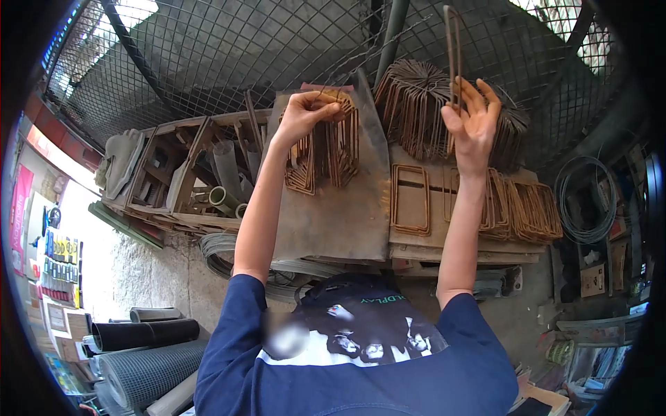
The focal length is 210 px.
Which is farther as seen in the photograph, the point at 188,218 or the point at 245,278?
the point at 188,218

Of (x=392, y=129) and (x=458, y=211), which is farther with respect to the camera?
(x=392, y=129)

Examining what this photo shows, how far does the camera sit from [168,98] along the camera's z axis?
921 millimetres

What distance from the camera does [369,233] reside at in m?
0.504

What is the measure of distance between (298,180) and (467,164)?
421 millimetres

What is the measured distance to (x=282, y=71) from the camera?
835 mm

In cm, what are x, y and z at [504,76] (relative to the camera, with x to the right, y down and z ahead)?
(73.4, -56.8, 56.5)

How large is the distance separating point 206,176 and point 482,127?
123.7 centimetres

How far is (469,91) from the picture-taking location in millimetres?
237

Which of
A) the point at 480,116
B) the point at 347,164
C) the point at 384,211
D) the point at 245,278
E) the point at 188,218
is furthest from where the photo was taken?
the point at 188,218

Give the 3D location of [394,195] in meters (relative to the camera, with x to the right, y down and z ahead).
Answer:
(0.156, -0.030, 0.546)

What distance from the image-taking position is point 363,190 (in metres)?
0.549

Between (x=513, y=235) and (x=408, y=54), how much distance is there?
769mm

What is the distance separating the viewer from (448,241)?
33.6 cm

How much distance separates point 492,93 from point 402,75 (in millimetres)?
344

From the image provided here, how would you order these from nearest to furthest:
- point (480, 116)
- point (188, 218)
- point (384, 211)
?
1. point (480, 116)
2. point (384, 211)
3. point (188, 218)

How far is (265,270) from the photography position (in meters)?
0.347

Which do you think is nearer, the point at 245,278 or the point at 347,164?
the point at 245,278

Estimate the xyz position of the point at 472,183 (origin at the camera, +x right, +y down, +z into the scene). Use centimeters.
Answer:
(19.3, -3.3, 25.3)

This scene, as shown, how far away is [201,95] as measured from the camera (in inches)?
38.39

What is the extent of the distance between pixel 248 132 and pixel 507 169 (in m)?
1.248

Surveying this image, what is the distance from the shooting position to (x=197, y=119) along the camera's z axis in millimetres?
981

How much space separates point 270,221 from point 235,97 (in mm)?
1038
